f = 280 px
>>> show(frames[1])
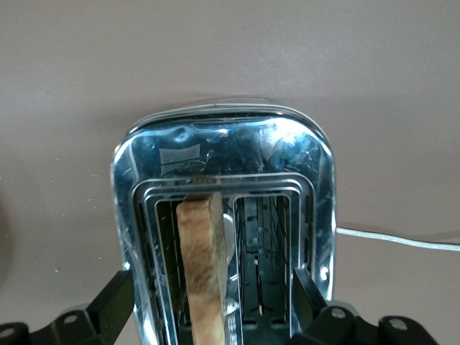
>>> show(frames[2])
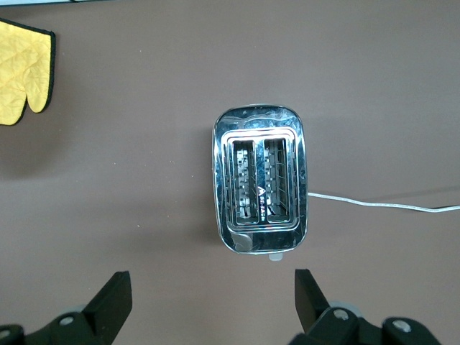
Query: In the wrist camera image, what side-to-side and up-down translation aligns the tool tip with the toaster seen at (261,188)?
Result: Right by 62 mm, then up by 0 mm.
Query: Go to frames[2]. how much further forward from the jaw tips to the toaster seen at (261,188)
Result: 300 mm.
